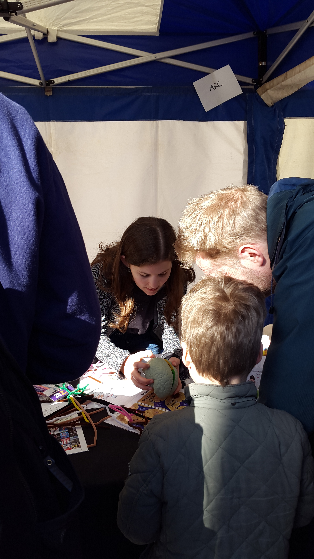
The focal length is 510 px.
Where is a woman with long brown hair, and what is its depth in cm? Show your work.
Pixel: (140, 299)
Opposite edges: (135, 384), (143, 218)
Size in pixels = sqrt((143 - 135)^2 + (384 - 218)^2) = 166 px
True size: about 60.9 cm
Depth = focal length * true size / size in pixels = 510 * 60.9 / 166 = 187.1 cm
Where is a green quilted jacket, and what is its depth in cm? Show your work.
Pixel: (219, 479)
Opposite edges: (117, 518), (308, 444)
Size in pixels = sqrt((308 - 117)^2 + (518 - 444)^2) = 205 px
True size: about 44.4 cm
Depth = focal length * true size / size in pixels = 510 * 44.4 / 205 = 110.5 cm
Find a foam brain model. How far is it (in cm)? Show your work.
Pixel: (162, 377)
Opposite edges: (155, 357), (169, 394)
Size in pixels = sqrt((169 - 155)^2 + (394 - 357)^2) = 40 px
True size: about 12.0 cm
Depth = focal length * true size / size in pixels = 510 * 12.0 / 40 = 153.0 cm
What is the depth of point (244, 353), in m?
1.17
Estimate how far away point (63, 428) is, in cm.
142.0
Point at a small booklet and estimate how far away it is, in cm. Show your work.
Pixel: (70, 438)
Opposite edges: (49, 427), (88, 449)
Size in pixels = sqrt((88 - 49)^2 + (449 - 427)^2) = 45 px
True size: about 11.9 cm
Depth = focal length * true size / size in pixels = 510 * 11.9 / 45 = 134.9 cm
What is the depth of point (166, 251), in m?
1.81
